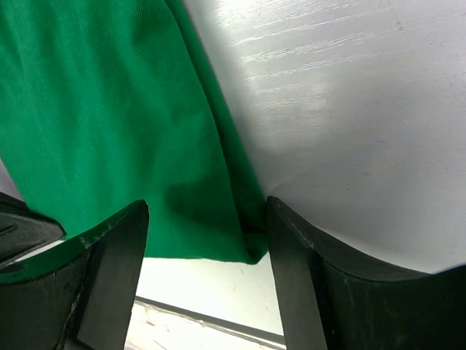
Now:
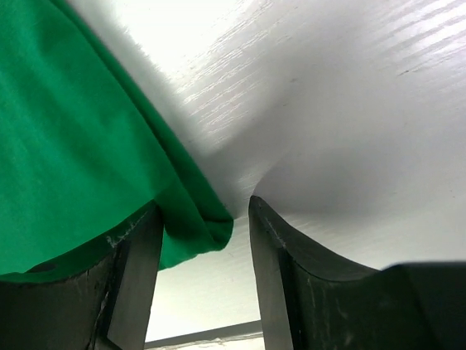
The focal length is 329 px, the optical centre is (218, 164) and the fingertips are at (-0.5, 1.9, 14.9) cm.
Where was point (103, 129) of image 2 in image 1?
[169, 122]
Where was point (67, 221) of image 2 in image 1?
[107, 188]
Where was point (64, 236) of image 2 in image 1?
[102, 201]
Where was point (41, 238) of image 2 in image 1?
[82, 195]
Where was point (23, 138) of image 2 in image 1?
[89, 107]
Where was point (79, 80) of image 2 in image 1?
[162, 76]
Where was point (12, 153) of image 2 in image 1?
[79, 112]
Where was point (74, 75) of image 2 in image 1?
[158, 71]
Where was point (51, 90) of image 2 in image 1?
[130, 73]
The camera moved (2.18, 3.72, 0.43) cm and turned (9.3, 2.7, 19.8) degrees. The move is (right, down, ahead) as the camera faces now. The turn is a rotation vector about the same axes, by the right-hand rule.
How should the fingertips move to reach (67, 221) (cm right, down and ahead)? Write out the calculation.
Match in image 1: (107, 188)
Lens distortion: small
With the camera's turn undone = (107, 188) rotated by (-9.3, -2.7, -19.8) degrees = (110, 284)
Disparity in y = 284 - 221 = 63 px
Pixels from centre = 284 - 164 = 120 px
Depth = (focal length * move down - pixels from centre * move ahead) / disparity = (329 * 3.72 - 120 * 0.43) / 63 = (1223.88 - 51.6) / 63 = 1172.28 / 63 = 18.6 cm
Right of the camera = (x - centre x) * depth / focal length = (67 - 218) * 18.6 / 329 = -8.5 cm
Down from the camera = (y - centre y) * depth / focal length = (221 - 164) * 18.6 / 329 = 3.2 cm
From the fingertips = (right, down, depth) - fingertips = (-8.5, 3.2, 18.6) - (-0.5, 1.9, 14.9) = (-8.0, 1.3, 3.7) cm
If I closed now, would that point be between the fingertips? no
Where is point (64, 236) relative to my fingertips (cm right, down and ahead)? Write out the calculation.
Match in image 1: (102, 201)
Lens distortion: small
With the camera's turn undone = (102, 201) rotated by (-9.3, -2.7, -19.8) degrees = (109, 299)
Disparity in y = 299 - 236 = 63 px
Pixels from centre = 299 - 164 = 135 px
Depth = (focal length * move down - pixels from centre * move ahead) / disparity = (329 * 3.72 - 135 * 0.43) / 63 = (1223.88 - 58.05) / 63 = 1165.83 / 63 = 18.5 cm
Right of the camera = (x - centre x) * depth / focal length = (64 - 218) * 18.5 / 329 = -8.7 cm
Down from the camera = (y - centre y) * depth / focal length = (236 - 164) * 18.5 / 329 = 4.0 cm
From the fingertips = (right, down, depth) - fingertips = (-8.7, 4.0, 18.5) - (-0.5, 1.9, 14.9) = (-8.2, 2.1, 3.6) cm
If I closed now, would that point be between the fingertips? no
